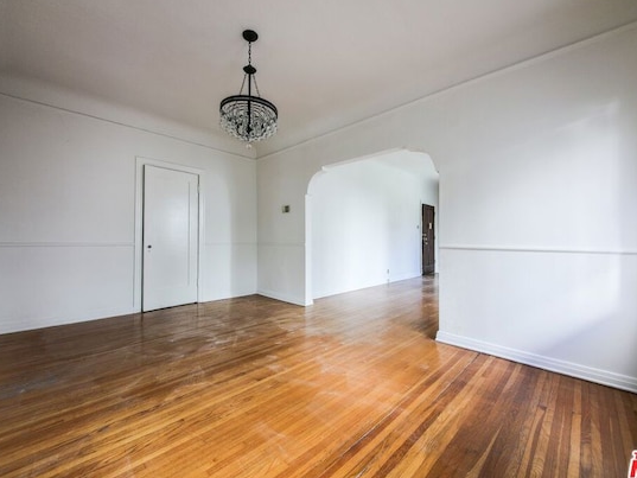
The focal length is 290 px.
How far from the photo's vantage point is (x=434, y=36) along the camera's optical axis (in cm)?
250

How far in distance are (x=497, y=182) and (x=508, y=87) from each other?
0.85 m

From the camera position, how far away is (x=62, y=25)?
230cm

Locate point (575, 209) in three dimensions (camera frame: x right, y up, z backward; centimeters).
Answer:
(203, 24, -240)

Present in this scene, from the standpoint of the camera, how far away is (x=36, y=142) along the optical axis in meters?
3.25

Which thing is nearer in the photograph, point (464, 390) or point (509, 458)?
point (509, 458)

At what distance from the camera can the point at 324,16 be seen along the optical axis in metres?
2.26

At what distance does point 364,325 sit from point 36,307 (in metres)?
3.89

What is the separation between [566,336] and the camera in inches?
95.5

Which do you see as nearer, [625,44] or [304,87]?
[625,44]

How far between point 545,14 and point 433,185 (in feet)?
22.9

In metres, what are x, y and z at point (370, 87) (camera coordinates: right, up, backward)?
(0.58, 1.72, -3.31)

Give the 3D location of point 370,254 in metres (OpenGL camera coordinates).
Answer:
(1.13, -0.33, -6.43)

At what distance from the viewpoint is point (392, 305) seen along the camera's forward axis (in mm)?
4628

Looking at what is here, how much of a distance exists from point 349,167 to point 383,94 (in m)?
2.43

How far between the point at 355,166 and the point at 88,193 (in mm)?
4485

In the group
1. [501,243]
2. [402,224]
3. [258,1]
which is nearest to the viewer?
[258,1]

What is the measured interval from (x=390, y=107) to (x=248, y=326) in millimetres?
3144

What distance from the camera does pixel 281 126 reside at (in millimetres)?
4404

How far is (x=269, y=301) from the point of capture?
486cm

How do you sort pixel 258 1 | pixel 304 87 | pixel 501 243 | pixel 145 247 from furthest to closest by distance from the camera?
pixel 145 247
pixel 304 87
pixel 501 243
pixel 258 1

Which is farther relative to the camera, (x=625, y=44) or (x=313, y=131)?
(x=313, y=131)

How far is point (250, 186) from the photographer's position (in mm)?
5450
